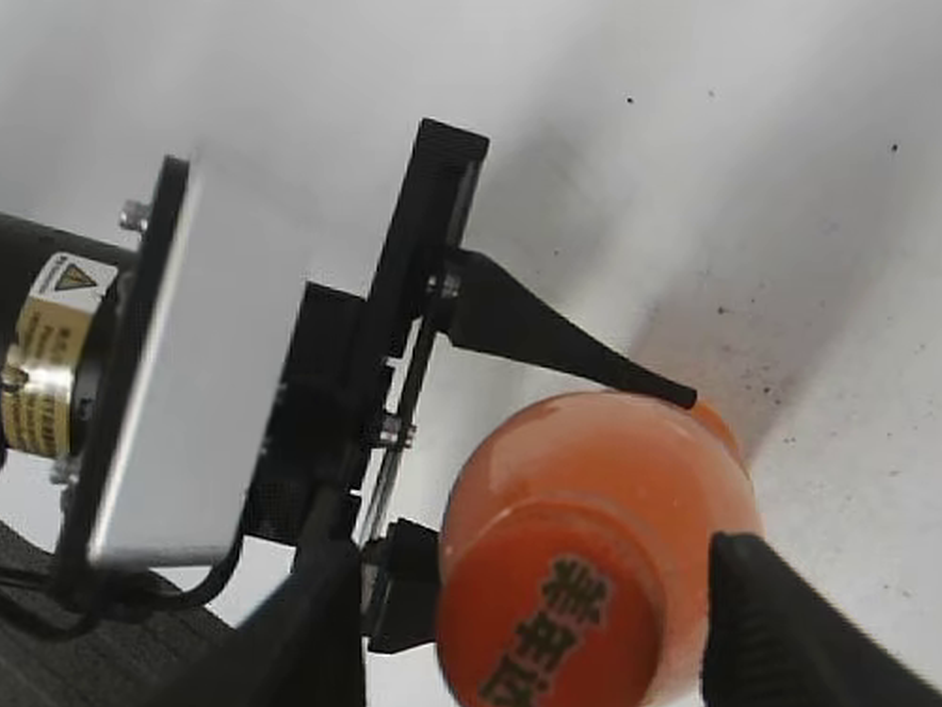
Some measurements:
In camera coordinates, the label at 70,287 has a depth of 21.6 cm.
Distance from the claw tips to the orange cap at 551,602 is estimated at 0.7 cm.
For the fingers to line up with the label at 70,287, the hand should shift 10.6 cm to the left.
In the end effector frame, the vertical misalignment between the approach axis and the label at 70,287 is 1.1 cm up.
